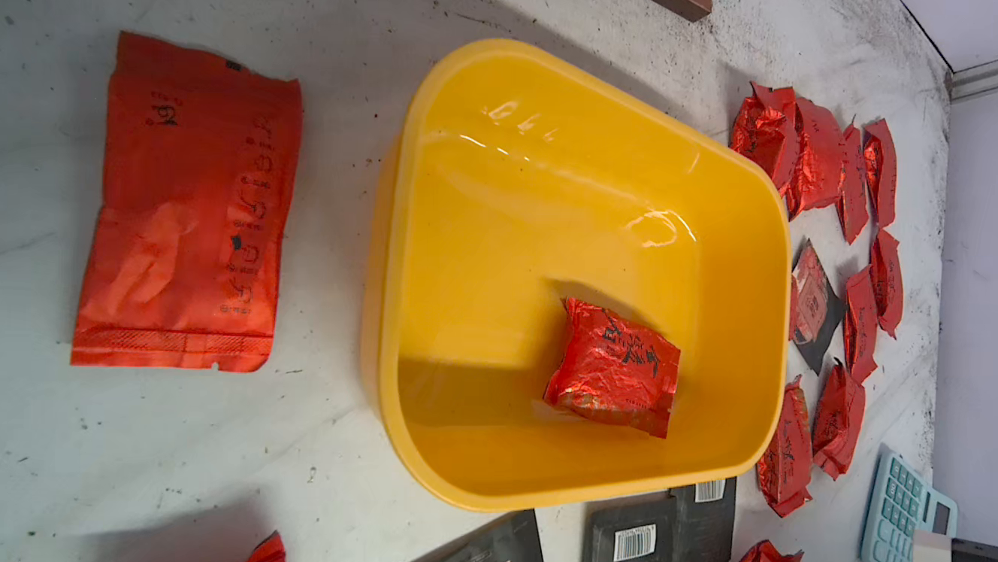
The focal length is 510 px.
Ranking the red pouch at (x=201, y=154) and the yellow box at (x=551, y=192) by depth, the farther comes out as the yellow box.
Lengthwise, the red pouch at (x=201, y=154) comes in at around 0.103 metres.
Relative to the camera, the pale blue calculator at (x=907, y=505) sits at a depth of 0.572 metres.
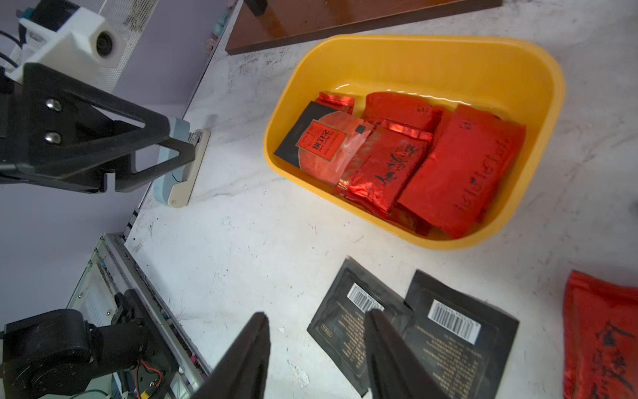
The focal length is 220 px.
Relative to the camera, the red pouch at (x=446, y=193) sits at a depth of 0.180 metres.
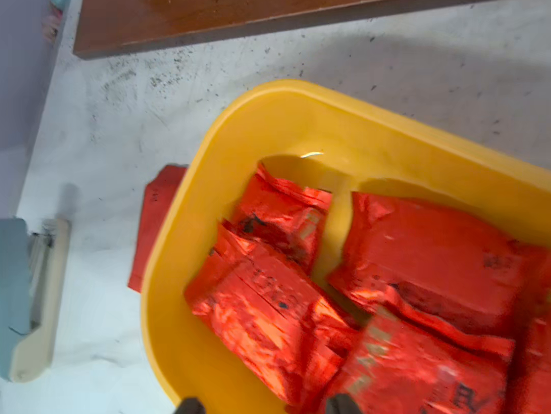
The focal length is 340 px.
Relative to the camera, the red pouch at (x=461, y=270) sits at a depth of 0.152 metres.
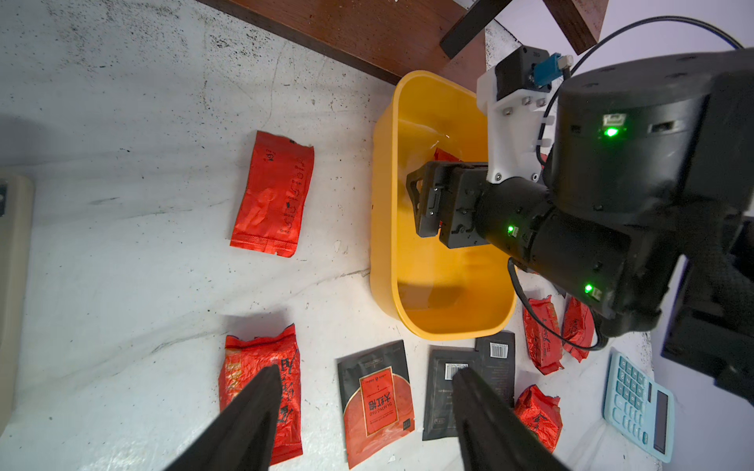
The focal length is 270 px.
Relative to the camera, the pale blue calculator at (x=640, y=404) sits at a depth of 0.478 metres.
